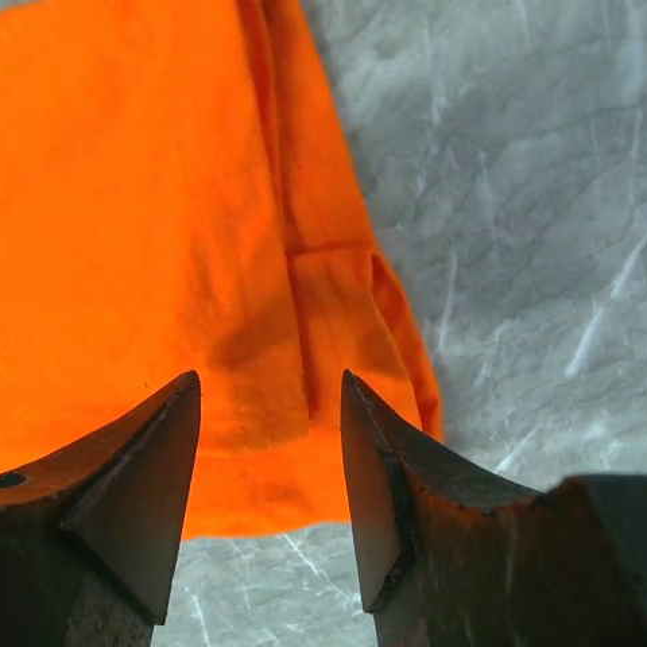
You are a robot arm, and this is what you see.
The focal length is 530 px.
Measured sideways from the fingers, the position of the orange cloth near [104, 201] is 1.9 inches left.
In the gripper's forward direction, the gap from the tips to the orange cloth measures 1.6 inches.
